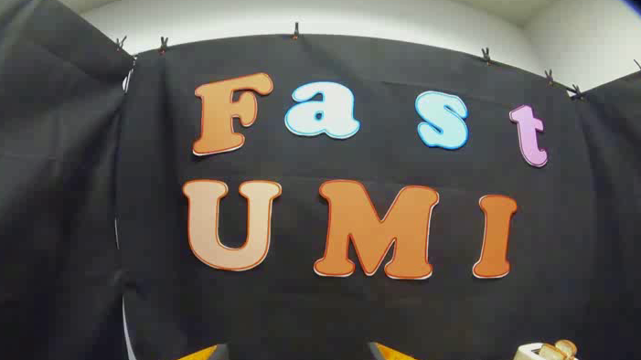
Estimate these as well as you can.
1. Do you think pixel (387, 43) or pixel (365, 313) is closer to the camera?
Closer: pixel (365, 313)
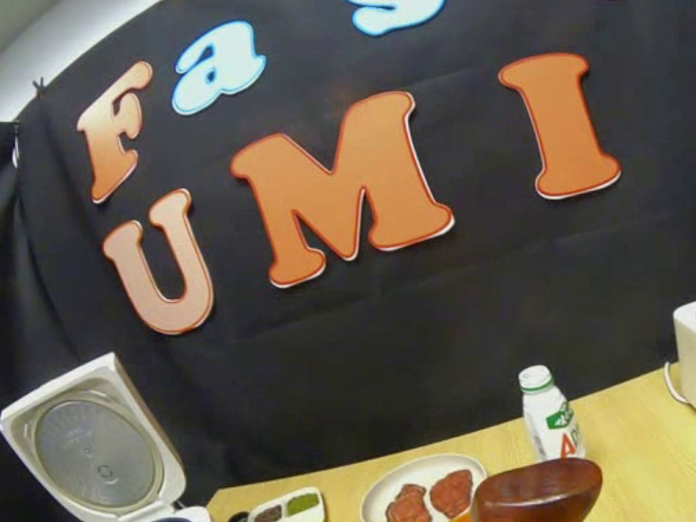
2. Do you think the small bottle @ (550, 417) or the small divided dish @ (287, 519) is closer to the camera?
Closer: the small bottle
